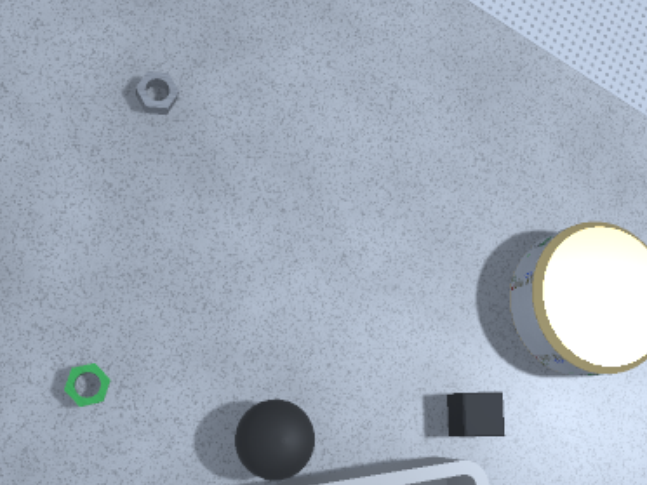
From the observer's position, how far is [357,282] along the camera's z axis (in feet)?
1.46

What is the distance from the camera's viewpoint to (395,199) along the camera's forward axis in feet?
1.51

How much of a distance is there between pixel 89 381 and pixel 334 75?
0.21 m

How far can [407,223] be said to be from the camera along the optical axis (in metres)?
0.46

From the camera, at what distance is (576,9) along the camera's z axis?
1585 millimetres

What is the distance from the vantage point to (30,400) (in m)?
0.39

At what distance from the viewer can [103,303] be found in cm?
40.9

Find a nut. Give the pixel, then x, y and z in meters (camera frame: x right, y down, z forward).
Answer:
(77,374), at (-0.119, 0.064, 0.389)

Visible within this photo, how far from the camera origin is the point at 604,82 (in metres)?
1.57

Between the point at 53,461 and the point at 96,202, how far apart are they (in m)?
0.13

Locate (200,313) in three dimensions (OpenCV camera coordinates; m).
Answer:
(-0.064, 0.037, 0.420)

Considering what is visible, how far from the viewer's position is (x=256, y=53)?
0.46m

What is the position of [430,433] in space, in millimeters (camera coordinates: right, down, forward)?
(58, 105, 436)

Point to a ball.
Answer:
(275, 438)
